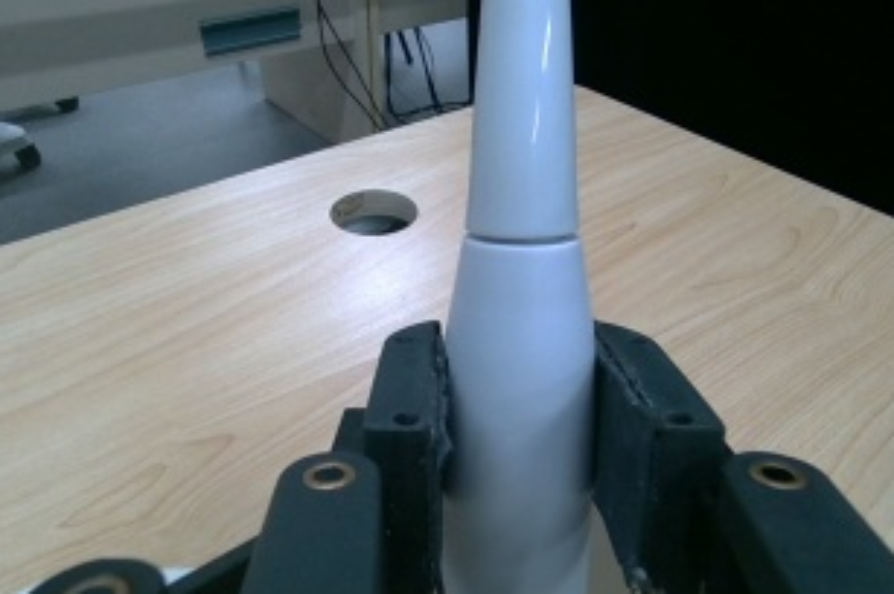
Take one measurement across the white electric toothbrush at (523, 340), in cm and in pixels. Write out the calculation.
True size ≈ 2.1 cm
Edges: (446, 339), (592, 341)
Size in the image = √((592 − 446)² + (341 − 339)²) = 146 px
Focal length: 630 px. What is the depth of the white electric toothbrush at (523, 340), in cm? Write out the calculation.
Depth = focal length × true size ÷ size in the image = 630 × 2.1 ÷ 146 = 9.1 cm
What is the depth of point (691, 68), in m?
0.695
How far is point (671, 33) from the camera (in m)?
0.697
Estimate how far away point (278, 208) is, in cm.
36.2
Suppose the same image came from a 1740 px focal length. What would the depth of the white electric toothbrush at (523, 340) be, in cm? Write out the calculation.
Depth = focal length × true size ÷ size in the image = 1740 × 2.1 ÷ 146 = 25.0 cm
